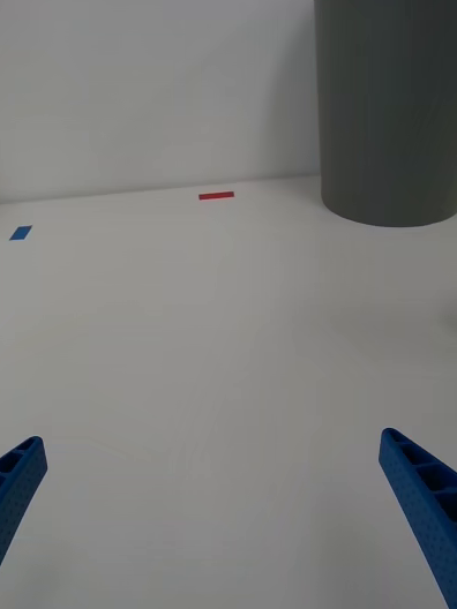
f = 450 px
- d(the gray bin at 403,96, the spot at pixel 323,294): 19 centimeters
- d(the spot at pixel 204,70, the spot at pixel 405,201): 28 centimeters
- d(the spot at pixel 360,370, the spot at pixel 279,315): 9 centimeters
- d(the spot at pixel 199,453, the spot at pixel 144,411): 5 centimeters
